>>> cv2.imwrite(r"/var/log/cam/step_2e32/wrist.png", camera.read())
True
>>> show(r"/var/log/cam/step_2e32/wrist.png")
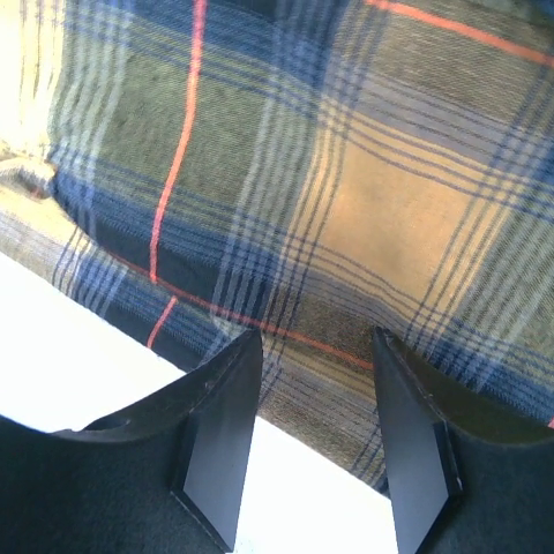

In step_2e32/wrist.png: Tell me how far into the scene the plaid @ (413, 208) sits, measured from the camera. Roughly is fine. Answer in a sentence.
The estimated depth of the plaid @ (413, 208) from the camera is 128 millimetres.
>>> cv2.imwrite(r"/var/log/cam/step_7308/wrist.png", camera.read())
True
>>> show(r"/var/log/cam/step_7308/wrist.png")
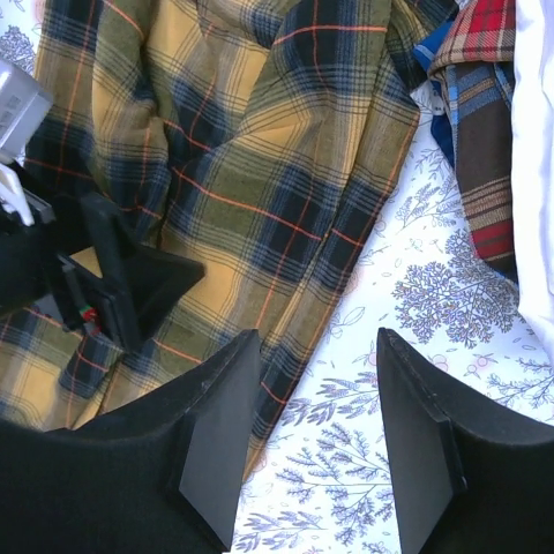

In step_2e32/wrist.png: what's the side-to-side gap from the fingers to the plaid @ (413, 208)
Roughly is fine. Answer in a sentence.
The TCP must translate sideways to align with the plaid @ (413, 208), by 27 millimetres right.
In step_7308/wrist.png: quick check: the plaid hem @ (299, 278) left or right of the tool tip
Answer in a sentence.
With the gripper as reference, the plaid hem @ (299, 278) sits to the left.
